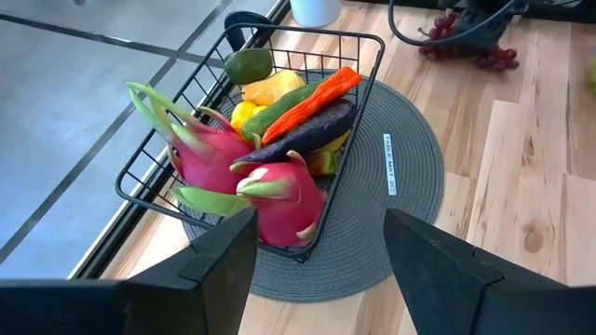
Need to know how much deeper the spot at 487,121 is than the carrot at 317,98.
about 59 millimetres
Need to know how much deeper the spot at 548,18 is than the spot at 331,114.
about 138 millimetres
Need to know how much deeper the spot at 527,18 is than the spot at 528,140.
about 112 millimetres
